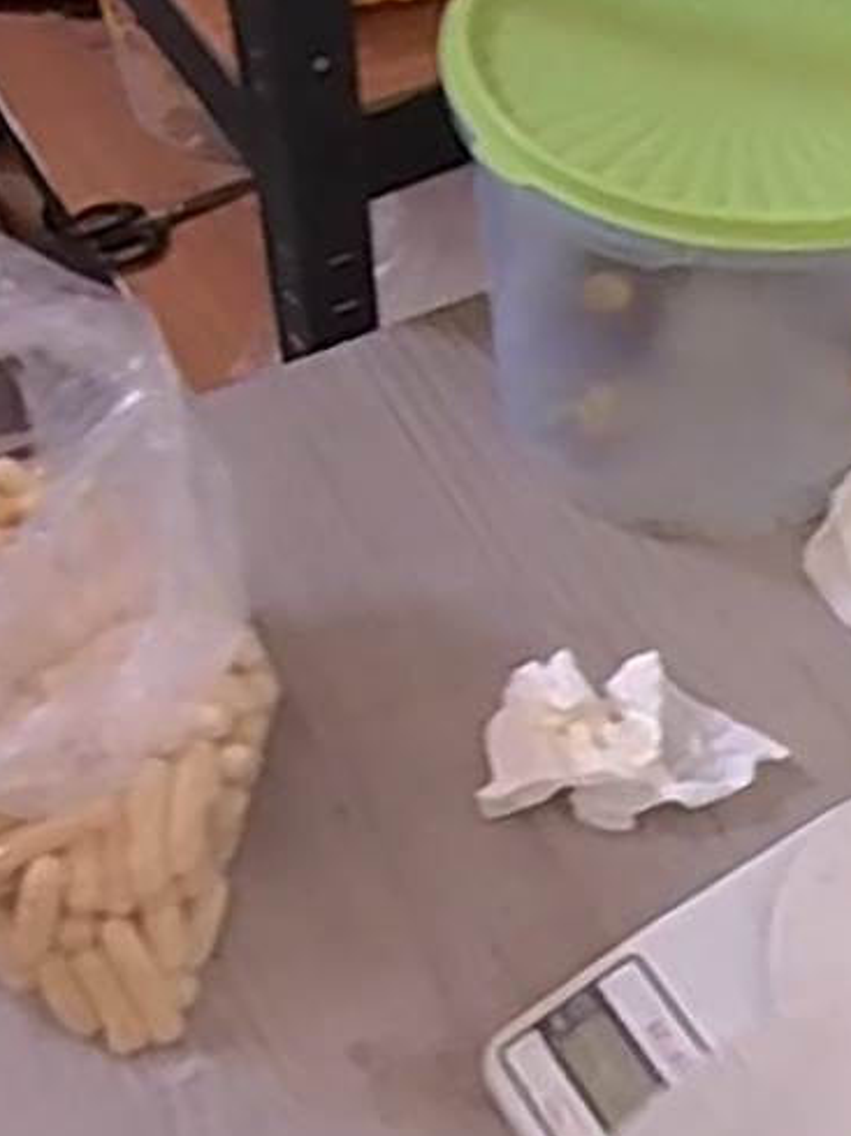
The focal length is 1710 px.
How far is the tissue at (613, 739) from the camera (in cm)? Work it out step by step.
Edges: (486, 723), (788, 757)
Physical span ≈ 11.0 cm
Span in the image = sqrt((788 - 486)^2 + (757 - 723)^2) = 304 px
Depth = focal length * physical span / span in the image = 1710 * 11.0 / 304 = 61.9 cm
